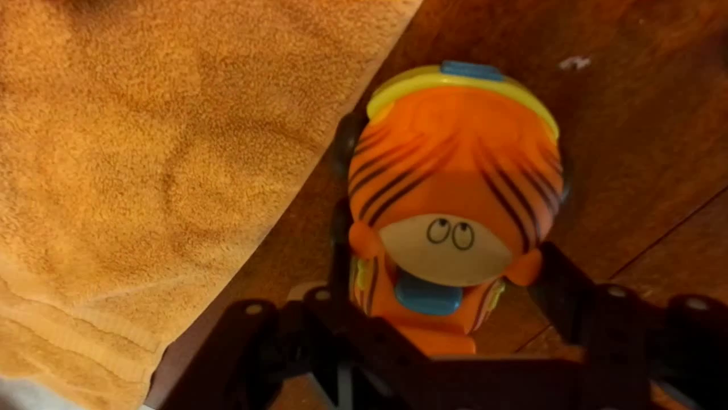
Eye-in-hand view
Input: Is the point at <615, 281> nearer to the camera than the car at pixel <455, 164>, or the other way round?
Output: the car at pixel <455, 164>
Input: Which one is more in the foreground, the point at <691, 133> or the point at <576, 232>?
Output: the point at <691, 133>
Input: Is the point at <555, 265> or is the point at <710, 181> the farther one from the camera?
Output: the point at <710, 181>
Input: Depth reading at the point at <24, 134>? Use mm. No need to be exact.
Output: around 217 millimeters
